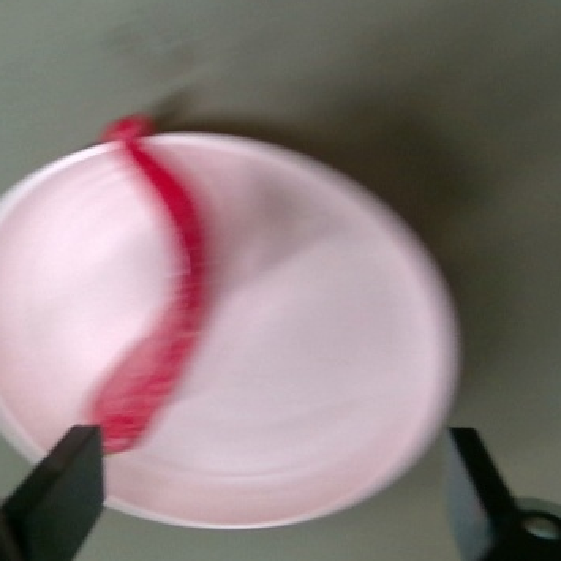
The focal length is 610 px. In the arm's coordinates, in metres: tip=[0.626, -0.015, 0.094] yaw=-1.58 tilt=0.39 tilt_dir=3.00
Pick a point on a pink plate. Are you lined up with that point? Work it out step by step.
Pink plate: at (310, 346)
Spot straight below the gripper: (301, 250)
Error right in the image ≈ 0.002 m
Error up in the image ≈ -0.050 m
Image right, in the arm's axes = (cos(yaw), sin(yaw)) = (cos(-1.58), sin(-1.58)) = (-0.009, -1.000)
Image up, in the arm's axes = (-sin(yaw), cos(yaw)) = (1.000, -0.009)
Move = error right × image right + error up × image up = 0.002 × (-0.009, -1.000) + (-0.050) × (1.000, -0.009) = (-0.050, -0.002) m
New position = tip + move = (0.626, -0.015) + (-0.050, -0.002) = (0.576, -0.017) m
Distance to move = √((-0.050)² + (-0.002)²) = 0.050 m
Lined up (within 0.02 m)? 0.050 ≥ 0.02, so no
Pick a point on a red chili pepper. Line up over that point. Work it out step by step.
Red chili pepper: at (190, 289)
Spot straight below the gripper: (301, 250)
Error right in the image ≈ -0.049 m
Error up in the image ≈ -0.020 m
Image right, in the arm's axes = (cos(yaw), sin(yaw)) = (cos(-1.58), sin(-1.58)) = (-0.009, -1.000)
Image up, in the arm's axes = (-sin(yaw), cos(yaw)) = (1.000, -0.009)
Move = error right × image right + error up × image up = -0.049 × (-0.009, -1.000) + (-0.020) × (1.000, -0.009) = (-0.020, 0.049) m
New position = tip + move = (0.626, -0.015) + (-0.020, 0.049) = (0.606, 0.034) m
Distance to move = √((-0.020)² + 0.049²) = 0.053 m
Lined up before moving (within 0.02 m)? 0.053 ≥ 0.02, so no
